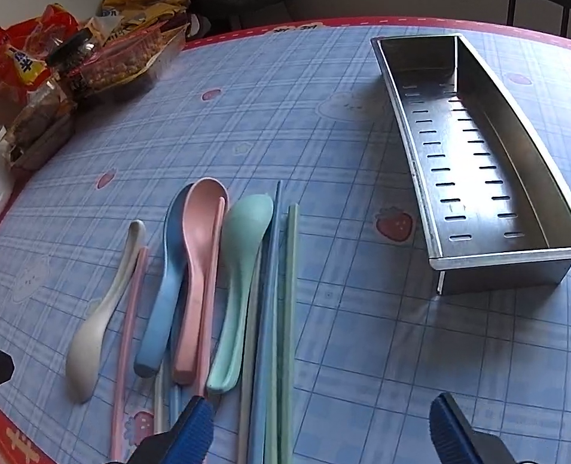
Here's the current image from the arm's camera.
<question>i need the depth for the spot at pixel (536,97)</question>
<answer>29.2 centimetres.</answer>
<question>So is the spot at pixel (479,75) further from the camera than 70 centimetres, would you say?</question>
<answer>No.</answer>
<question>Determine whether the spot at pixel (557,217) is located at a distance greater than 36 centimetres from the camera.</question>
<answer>No.</answer>
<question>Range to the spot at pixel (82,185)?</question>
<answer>40.8 centimetres.</answer>
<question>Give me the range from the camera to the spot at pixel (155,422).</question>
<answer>19.3 centimetres.</answer>
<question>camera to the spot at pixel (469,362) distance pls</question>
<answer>16.9 centimetres.</answer>
